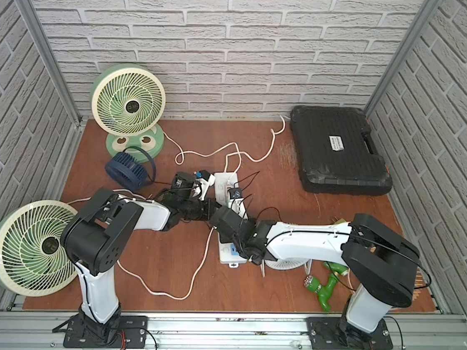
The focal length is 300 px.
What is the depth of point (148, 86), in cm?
93.6
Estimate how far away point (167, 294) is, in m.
0.795
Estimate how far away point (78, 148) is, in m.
1.140
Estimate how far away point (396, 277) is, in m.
0.461
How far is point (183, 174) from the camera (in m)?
0.827
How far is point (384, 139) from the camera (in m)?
1.125
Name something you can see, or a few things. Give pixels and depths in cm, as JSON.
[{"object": "black tool case", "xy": [337, 152], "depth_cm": 103.7}, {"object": "navy blue small fan", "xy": [126, 172], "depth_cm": 92.3}]
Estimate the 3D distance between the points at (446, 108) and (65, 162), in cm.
125.2
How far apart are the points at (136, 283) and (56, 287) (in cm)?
20.1
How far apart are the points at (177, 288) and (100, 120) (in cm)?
54.2
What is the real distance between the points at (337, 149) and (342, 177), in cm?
11.9
